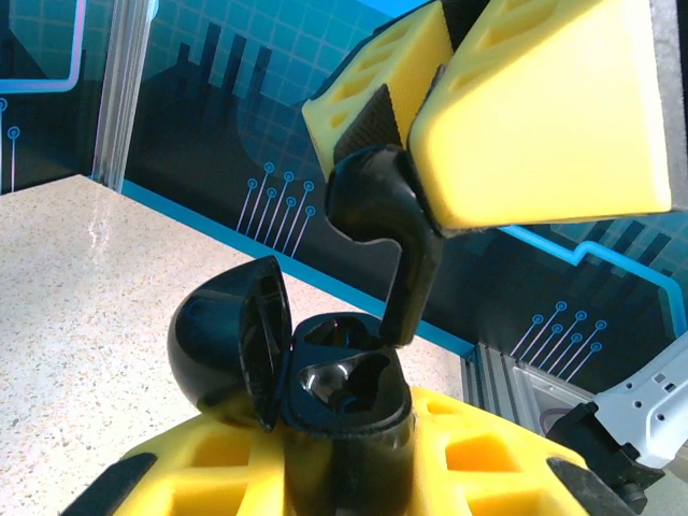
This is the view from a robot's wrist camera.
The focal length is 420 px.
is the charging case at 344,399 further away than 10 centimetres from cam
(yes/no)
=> no
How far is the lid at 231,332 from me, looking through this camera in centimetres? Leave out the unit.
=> 5.8
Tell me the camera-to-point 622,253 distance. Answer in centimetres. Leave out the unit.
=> 63.7
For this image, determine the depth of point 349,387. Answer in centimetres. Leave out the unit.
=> 7.1
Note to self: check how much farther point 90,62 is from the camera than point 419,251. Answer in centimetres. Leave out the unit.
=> 56.2
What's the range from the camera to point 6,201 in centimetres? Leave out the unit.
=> 56.7
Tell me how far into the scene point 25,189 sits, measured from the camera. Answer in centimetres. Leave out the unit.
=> 60.6
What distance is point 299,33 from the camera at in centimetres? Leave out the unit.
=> 61.5
